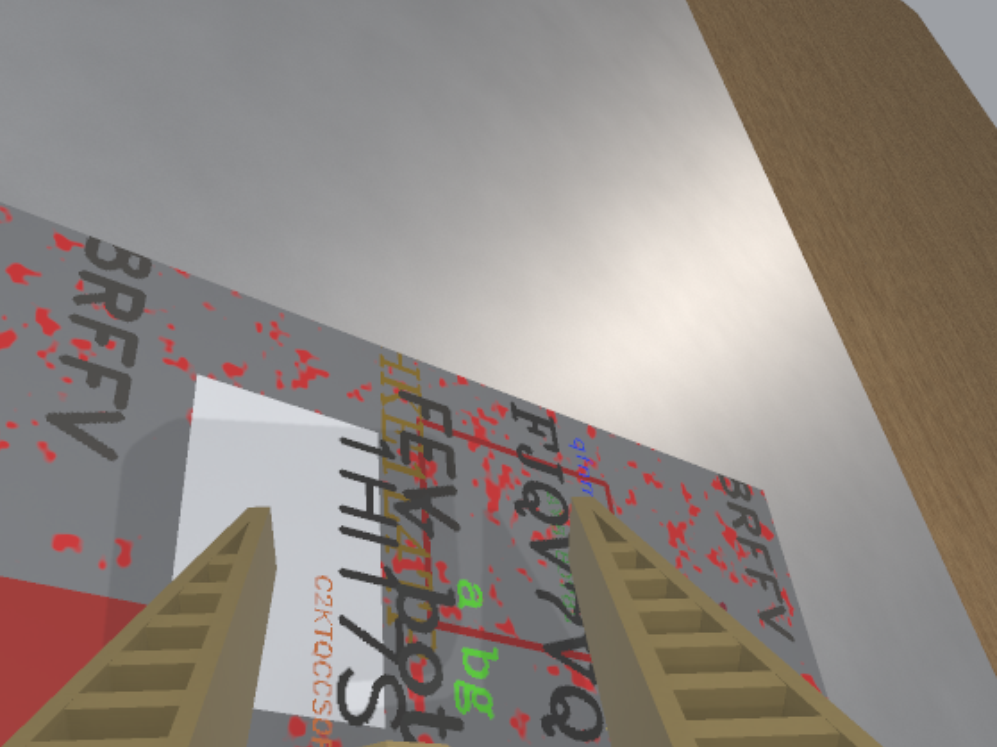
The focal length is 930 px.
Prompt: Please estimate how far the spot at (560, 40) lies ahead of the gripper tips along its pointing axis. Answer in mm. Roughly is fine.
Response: That'd be 343 millimeters.

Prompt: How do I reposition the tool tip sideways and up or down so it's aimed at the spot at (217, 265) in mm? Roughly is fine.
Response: Shift it 49 millimeters to the left and 11 millimeters up.

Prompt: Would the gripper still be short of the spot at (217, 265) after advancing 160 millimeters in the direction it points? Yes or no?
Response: no

